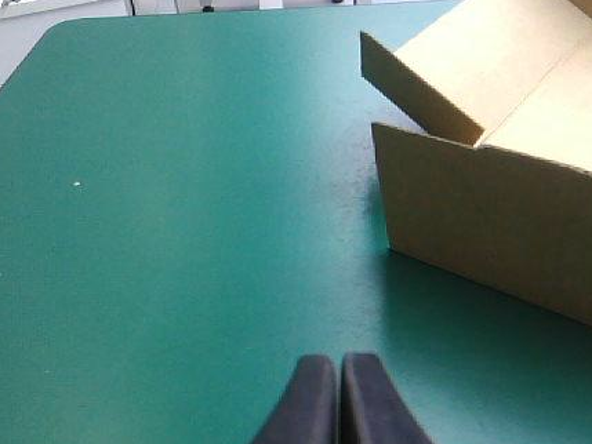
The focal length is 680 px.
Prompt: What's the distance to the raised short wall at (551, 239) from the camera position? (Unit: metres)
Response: 0.32 metres.

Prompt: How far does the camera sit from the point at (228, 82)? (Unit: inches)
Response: 23 inches.

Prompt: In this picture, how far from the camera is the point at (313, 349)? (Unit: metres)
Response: 0.35 metres.

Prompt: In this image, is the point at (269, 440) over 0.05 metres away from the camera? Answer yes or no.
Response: Yes.

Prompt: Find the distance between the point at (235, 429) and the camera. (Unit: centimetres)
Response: 31 centimetres.

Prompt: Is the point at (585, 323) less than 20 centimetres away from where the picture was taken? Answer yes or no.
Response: No.

